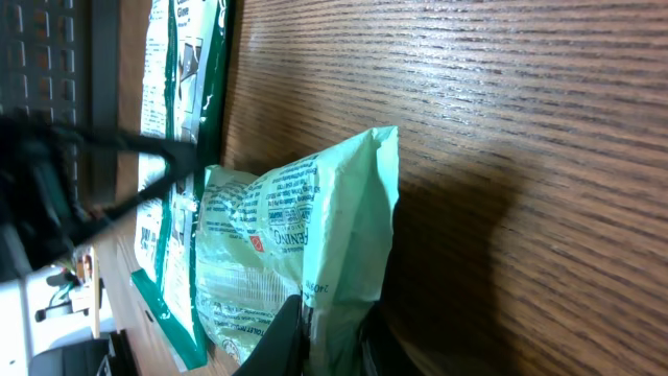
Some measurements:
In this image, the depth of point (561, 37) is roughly 2.6 inches.
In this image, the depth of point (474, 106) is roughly 3.2 inches.
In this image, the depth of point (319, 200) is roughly 3.1 inches.
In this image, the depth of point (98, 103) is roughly 17.6 inches.
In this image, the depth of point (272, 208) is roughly 4.1 inches.
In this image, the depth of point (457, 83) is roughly 3.3 inches.
